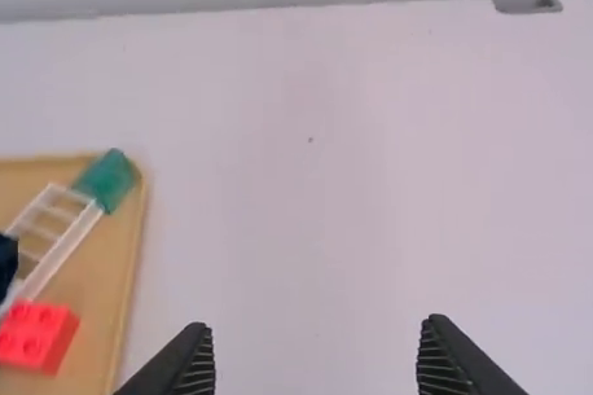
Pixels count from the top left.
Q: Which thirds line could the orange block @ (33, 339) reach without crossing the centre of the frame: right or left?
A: Left
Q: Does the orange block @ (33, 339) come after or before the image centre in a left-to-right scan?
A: Before
